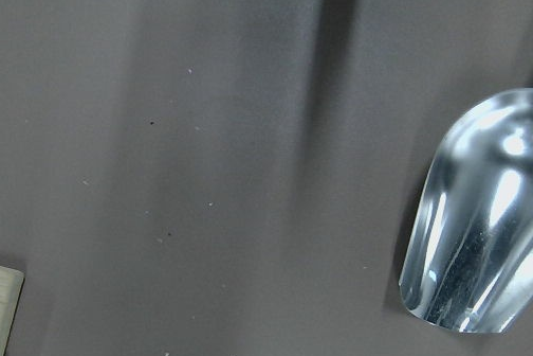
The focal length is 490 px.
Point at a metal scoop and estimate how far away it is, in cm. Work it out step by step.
Position in the image: (488, 241)
Edge pixels: (465, 331), (529, 88)
Span in pixels = √((529 - 465)² + (331 - 88)²) = 251 px
True span ≈ 14.8 cm
Depth = focal length × true span / span in pixels = 490 × 14.8 / 251 = 28.9 cm
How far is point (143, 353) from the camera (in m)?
0.33
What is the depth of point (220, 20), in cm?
33.4
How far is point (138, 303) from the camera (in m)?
0.33
